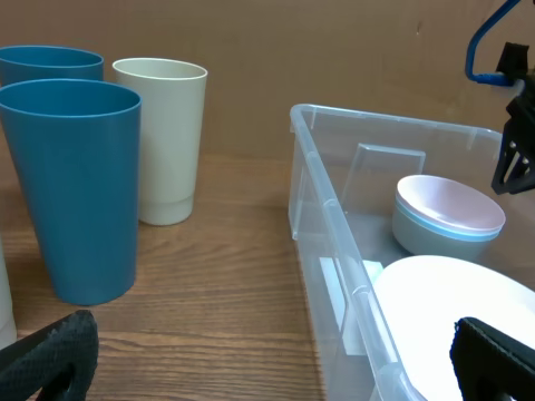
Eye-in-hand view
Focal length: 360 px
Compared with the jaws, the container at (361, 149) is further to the right in the image.
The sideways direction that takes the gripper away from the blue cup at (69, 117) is right.
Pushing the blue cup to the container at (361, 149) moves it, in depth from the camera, farther
